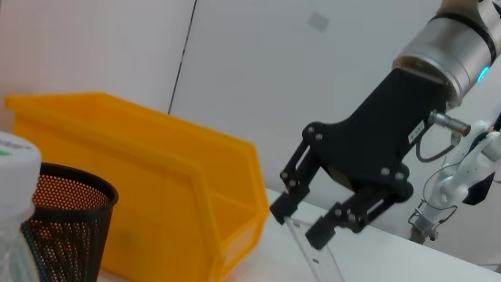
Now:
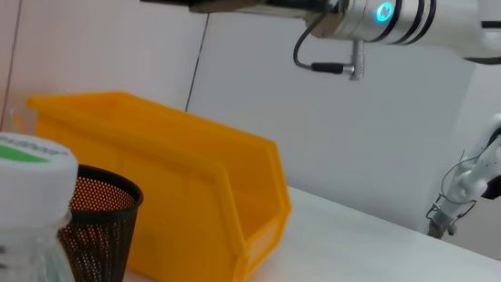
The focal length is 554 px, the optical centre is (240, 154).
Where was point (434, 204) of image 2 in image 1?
[416, 210]
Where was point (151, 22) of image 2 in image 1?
[133, 24]
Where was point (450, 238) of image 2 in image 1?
[431, 243]
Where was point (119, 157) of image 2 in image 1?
[96, 157]
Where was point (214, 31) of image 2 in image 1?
[198, 34]
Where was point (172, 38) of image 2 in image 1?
[154, 40]
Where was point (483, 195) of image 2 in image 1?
[464, 201]
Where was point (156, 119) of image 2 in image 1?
[136, 120]
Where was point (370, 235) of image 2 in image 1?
[350, 239]
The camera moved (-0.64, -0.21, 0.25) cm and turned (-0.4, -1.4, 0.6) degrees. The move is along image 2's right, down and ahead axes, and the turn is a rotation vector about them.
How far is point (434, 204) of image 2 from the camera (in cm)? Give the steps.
Same point in image 1: (416, 210)
Lens distortion: small
Corrected for the turn = (416, 210) rotated by (0.4, 1.4, -0.6) degrees = (431, 205)
Shift in x = 431 - 434 = -3 px, too small to triangulate
Depth by eye ≈ 196.7 cm
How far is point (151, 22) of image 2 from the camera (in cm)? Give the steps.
Same point in image 1: (133, 24)
Lens distortion: small
Corrected for the turn = (133, 24) rotated by (0.4, 1.4, -0.6) degrees = (145, 22)
Shift in x = 145 - 151 = -6 px, too small to triangulate
Depth by eye ≈ 72.8 cm
